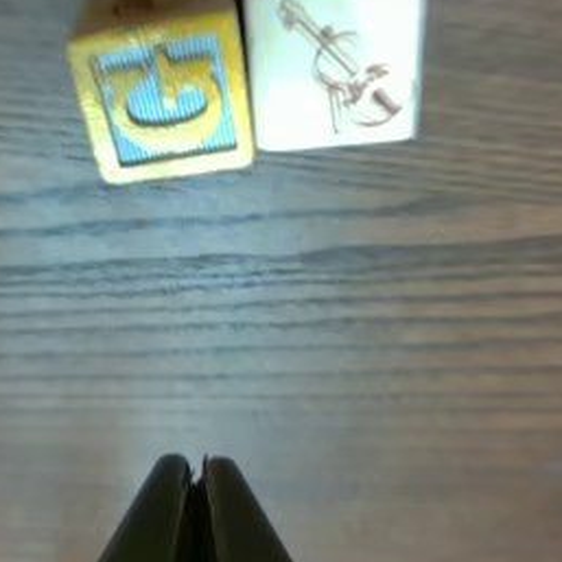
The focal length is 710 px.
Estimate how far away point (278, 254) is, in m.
0.18
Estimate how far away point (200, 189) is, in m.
0.17
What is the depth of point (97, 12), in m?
0.13
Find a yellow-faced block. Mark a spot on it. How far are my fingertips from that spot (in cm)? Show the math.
Where the fingertips would meet: at (191, 496), depth ≈ 9.5 cm
Yellow-faced block: at (158, 42), depth ≈ 11.9 cm
Forward = object depth - fingertip depth = 11.9 - 9.5 = 2.4 cm
Right of the fingertips ≈ -0.6 cm
Down from the fingertips ≈ -6.7 cm
Straight-line distance = √(forward² + right² + down²) = √(2.4² + (-0.6)² + (-6.7)²) = 7.1 cm
